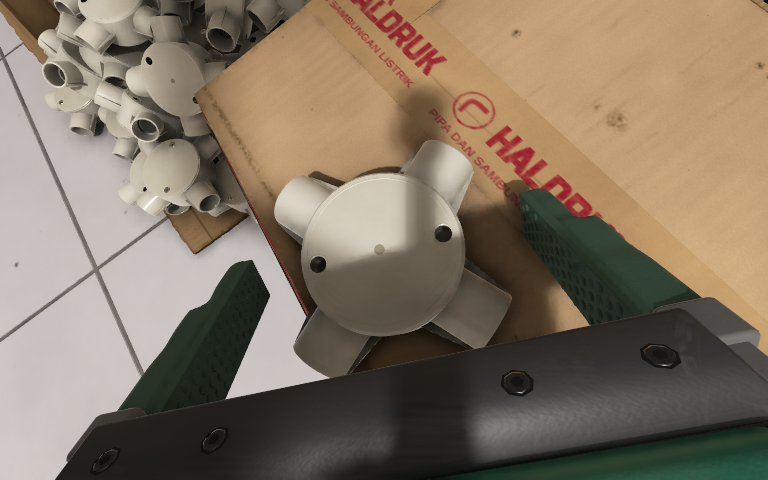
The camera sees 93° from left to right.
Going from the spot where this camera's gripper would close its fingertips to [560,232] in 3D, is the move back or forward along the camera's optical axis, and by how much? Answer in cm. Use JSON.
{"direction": "back", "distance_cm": 4.2}

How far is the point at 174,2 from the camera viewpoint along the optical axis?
13.58 inches

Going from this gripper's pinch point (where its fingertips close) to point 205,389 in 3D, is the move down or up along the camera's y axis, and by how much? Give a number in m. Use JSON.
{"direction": "down", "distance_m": 0.040}

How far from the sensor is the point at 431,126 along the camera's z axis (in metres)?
0.184

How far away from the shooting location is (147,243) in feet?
1.451

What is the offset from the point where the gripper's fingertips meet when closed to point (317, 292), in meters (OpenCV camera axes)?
(-0.026, 0.017, -0.011)

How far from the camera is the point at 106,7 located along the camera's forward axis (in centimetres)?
35.1

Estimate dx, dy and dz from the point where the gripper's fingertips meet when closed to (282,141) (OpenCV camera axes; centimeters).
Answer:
(-5.5, -5.6, 4.4)

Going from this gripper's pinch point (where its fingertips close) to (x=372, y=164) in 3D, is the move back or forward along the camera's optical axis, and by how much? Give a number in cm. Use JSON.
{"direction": "forward", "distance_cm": 3.2}

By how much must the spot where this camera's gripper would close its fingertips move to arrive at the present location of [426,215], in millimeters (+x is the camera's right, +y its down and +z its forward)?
(16, -13, -11)

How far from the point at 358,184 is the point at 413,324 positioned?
0.059 meters

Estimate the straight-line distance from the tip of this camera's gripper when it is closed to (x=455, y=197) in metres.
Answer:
0.036

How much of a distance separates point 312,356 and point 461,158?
9.8 cm

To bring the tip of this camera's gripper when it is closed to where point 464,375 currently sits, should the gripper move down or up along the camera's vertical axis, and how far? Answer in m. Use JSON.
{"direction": "down", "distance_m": 0.019}

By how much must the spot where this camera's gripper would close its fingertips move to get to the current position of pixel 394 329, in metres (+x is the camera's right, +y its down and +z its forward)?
(0.003, 0.029, -0.019)

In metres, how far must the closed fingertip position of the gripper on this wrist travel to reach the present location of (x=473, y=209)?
0.048

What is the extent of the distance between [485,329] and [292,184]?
0.321 ft

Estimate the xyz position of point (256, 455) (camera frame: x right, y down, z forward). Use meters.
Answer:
(-0.020, 0.033, 0.057)

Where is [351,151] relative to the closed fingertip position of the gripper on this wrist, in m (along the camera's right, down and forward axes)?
(-0.018, -0.049, 0.036)

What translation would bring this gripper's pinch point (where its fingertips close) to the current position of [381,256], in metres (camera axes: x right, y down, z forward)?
(-0.002, 0.003, -0.012)
